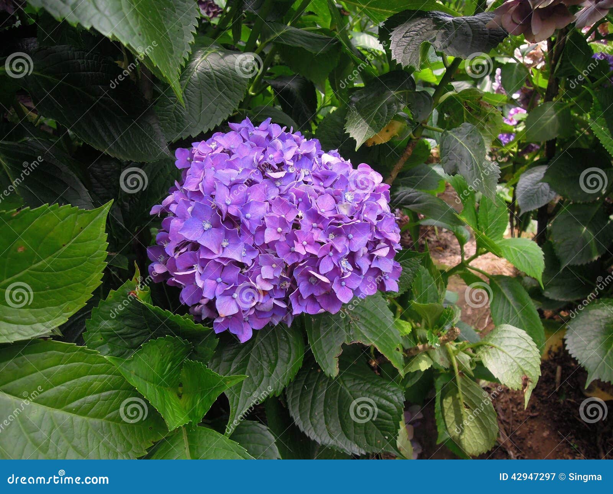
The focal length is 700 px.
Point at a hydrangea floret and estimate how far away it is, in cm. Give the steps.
Pixel: (272, 229)
Edges: (161, 229), (398, 231)
Apparent size = sqrt((398 - 161)**2 + (231 - 229)**2) = 237 px
Real size ~ 16.0 cm
Distance = focal length * real size / apparent size = 700 * 16.0 / 237 = 47.3 cm
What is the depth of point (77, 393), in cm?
41.7
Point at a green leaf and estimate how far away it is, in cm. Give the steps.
Pixel: (95, 101)
Edges: (32, 56), (165, 154)
Apparent size = sqrt((165 - 32)**2 + (154 - 56)**2) = 165 px
Real size ~ 12.0 cm
Distance = focal length * real size / apparent size = 700 * 12.0 / 165 = 50.9 cm
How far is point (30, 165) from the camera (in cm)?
50.2
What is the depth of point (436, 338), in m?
0.613
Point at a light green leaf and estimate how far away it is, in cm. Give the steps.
Pixel: (167, 378)
Edges: (110, 357), (214, 401)
Apparent size = sqrt((214 - 110)**2 + (401 - 357)**2) = 113 px
Real size ~ 7.4 cm
Distance = focal length * real size / apparent size = 700 * 7.4 / 113 = 45.8 cm
